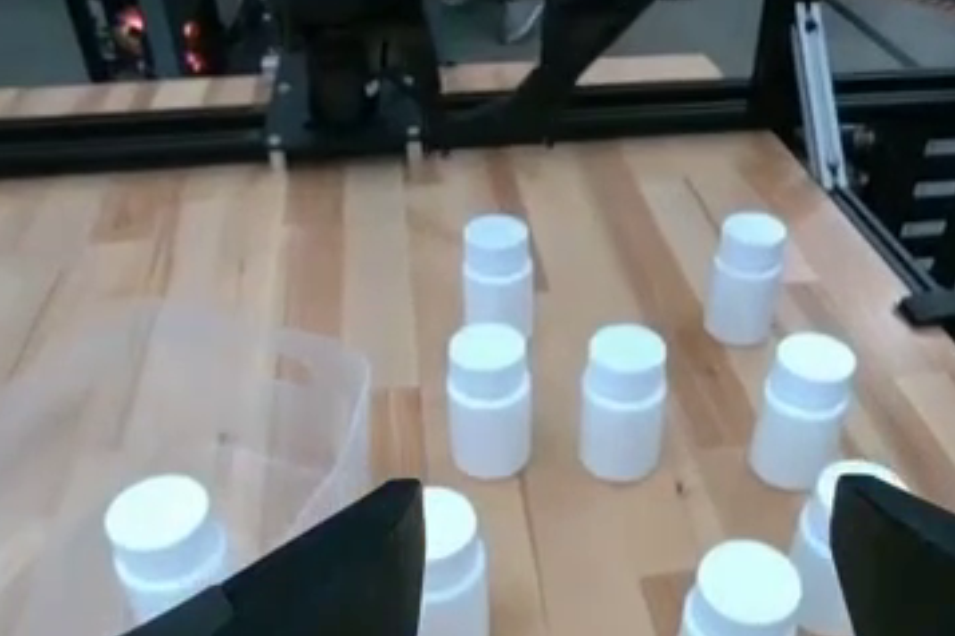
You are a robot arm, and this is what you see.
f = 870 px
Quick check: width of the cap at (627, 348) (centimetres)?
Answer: 3.4
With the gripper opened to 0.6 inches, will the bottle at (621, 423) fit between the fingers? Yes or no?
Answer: no
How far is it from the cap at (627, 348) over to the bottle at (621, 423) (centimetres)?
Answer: 3.6
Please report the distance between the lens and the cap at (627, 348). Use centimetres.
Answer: 39.7
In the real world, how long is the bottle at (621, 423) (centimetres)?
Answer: 7.8
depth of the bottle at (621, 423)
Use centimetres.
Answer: 40.5
